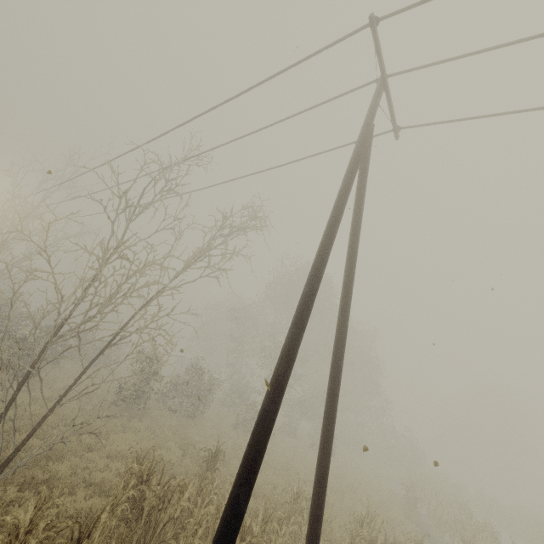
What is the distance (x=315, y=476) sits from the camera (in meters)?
5.29

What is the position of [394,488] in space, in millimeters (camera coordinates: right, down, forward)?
(10365, 18255, 22953)

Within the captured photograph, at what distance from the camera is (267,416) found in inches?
146

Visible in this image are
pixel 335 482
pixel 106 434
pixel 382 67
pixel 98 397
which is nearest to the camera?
pixel 382 67

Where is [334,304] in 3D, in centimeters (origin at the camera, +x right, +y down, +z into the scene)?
(661, 346, 2877)

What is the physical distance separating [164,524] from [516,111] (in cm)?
1248

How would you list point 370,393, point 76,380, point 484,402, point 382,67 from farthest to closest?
1. point 484,402
2. point 370,393
3. point 76,380
4. point 382,67

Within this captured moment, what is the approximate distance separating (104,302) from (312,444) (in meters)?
22.7

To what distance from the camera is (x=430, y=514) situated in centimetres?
1731

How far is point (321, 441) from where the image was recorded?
5.35 meters

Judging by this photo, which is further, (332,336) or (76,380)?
(332,336)

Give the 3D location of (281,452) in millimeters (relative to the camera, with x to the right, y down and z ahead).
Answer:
(665, 12285, 18500)

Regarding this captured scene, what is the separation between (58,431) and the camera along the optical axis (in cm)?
1088

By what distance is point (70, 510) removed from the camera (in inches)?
262

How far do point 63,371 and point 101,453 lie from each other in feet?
40.2

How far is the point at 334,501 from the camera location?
13422mm

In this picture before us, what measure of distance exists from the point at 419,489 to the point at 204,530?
20451 millimetres

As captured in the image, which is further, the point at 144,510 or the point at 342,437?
the point at 342,437

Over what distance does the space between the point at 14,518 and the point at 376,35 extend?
36.7 ft
